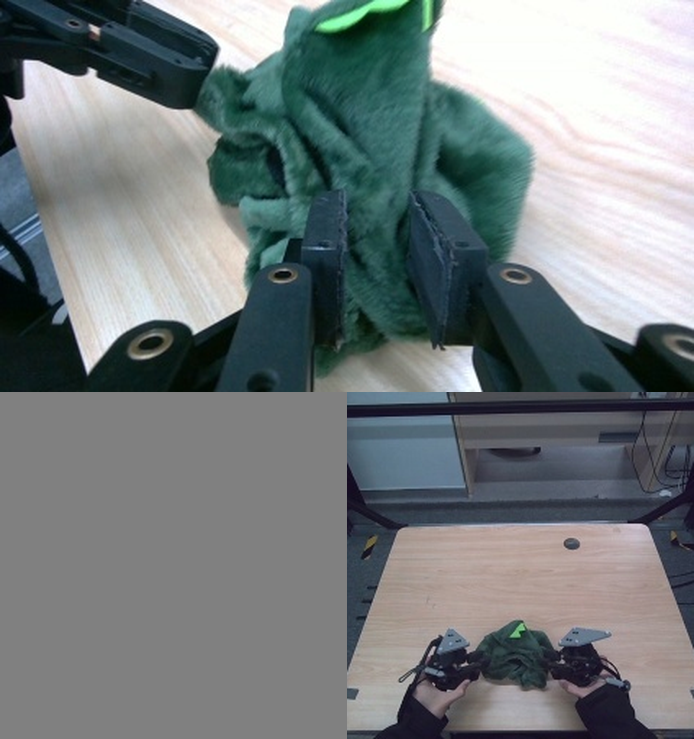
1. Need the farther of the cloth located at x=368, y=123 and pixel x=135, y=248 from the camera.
pixel x=135, y=248
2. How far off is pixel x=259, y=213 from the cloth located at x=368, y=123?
approx. 2.1 inches
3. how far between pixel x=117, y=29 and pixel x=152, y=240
approx. 4.4 inches
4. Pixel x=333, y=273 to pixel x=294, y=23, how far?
approx. 3.9 inches
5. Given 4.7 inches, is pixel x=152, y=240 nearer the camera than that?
no
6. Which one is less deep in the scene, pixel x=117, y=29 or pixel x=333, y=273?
pixel x=333, y=273
